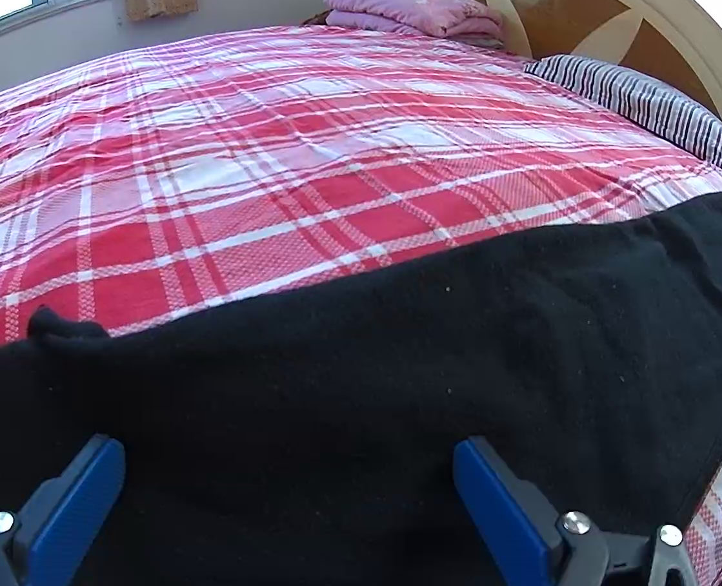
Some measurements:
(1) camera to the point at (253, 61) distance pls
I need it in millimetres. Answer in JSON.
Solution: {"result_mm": 534}
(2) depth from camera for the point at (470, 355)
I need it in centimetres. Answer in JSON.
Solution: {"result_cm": 12.9}
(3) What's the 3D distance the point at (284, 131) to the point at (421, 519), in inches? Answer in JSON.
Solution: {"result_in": 11.1}
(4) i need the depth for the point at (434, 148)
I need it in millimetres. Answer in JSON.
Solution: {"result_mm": 284}
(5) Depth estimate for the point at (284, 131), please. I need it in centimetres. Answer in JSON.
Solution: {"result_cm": 29.0}
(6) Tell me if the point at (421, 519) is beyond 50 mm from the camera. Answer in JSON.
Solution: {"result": true}
